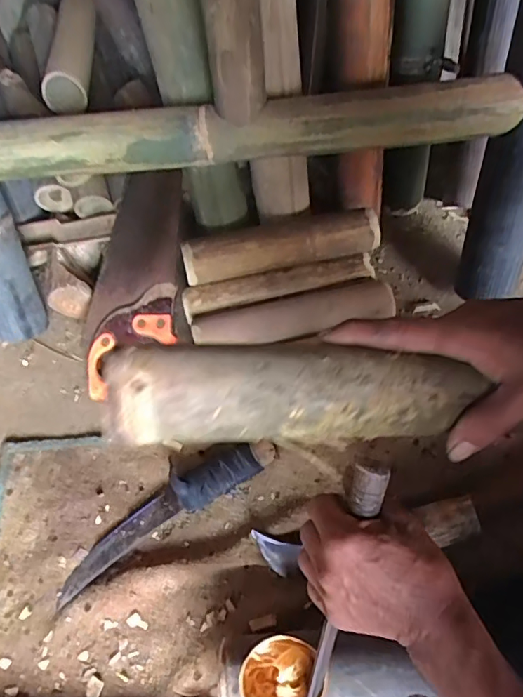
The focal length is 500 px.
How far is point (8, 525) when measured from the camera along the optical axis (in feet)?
1.923

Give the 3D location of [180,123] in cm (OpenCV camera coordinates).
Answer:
(-8.4, -23.1, 54.4)

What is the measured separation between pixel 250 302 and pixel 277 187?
0.484ft

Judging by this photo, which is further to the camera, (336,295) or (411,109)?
(336,295)

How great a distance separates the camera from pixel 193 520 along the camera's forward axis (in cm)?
57.6

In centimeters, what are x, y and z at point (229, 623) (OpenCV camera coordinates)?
(-3.3, 29.2, 51.0)

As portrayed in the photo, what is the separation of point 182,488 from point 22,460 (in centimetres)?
21.6

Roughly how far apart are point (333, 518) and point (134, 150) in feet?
1.396

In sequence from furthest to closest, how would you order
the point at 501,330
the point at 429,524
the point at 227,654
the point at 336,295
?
the point at 336,295, the point at 429,524, the point at 227,654, the point at 501,330

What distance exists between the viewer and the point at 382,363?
1.070 feet

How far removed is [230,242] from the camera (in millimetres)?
650

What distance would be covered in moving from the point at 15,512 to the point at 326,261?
50.0 cm

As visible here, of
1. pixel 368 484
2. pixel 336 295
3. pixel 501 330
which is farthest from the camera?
pixel 336 295

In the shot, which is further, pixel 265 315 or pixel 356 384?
pixel 265 315

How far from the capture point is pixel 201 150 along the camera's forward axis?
556 millimetres

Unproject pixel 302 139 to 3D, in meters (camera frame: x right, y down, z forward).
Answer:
(0.044, -0.218, 0.547)

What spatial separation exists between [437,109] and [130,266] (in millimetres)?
402

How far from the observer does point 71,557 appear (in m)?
0.563

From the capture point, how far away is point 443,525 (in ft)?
1.662

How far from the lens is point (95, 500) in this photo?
596 millimetres

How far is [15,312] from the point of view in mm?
660

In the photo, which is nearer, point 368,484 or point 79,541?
point 368,484

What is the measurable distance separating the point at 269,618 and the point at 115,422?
0.326m
